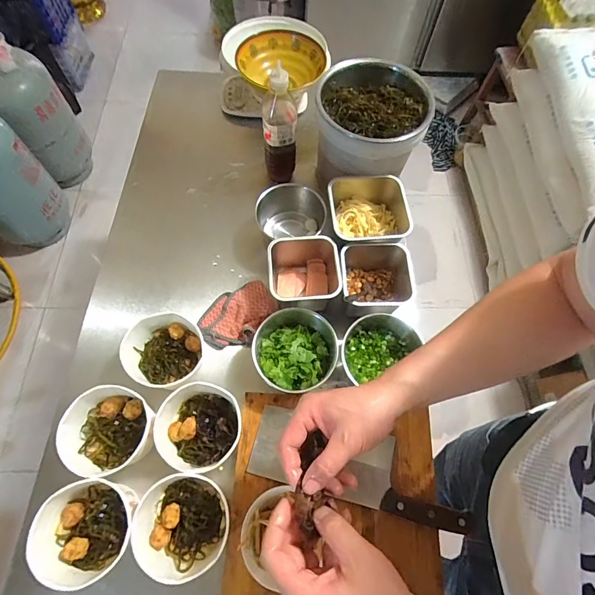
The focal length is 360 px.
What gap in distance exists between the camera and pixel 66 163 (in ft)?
5.263

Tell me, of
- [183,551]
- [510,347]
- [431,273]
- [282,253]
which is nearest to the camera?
[510,347]

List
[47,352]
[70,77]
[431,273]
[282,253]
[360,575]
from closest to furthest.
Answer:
[360,575] → [282,253] → [47,352] → [431,273] → [70,77]

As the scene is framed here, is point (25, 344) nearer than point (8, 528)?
No

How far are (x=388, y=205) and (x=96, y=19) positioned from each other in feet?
7.727

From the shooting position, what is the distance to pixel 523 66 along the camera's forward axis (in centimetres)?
142.2

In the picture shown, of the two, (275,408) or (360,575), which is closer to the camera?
(360,575)

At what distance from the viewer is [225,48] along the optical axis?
3.195 ft

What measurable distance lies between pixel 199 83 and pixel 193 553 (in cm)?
94.5

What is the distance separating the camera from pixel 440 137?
2.023 meters

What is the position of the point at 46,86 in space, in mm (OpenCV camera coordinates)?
(-933, -788, 1363)

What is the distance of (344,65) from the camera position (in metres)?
0.668

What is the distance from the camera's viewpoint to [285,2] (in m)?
1.652

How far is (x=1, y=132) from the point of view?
1.220m

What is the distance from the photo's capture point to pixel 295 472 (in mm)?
363

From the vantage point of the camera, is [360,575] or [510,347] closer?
[360,575]

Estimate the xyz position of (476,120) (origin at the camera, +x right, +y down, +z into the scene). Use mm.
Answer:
(920, -913, 1849)

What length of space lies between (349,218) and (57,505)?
2.123 feet

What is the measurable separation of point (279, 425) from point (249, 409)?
55 millimetres

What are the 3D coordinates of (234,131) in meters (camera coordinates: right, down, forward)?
(-0.146, -0.392, 0.854)

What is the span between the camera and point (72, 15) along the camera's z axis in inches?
70.14

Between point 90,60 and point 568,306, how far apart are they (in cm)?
248.0

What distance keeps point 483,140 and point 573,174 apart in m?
0.628
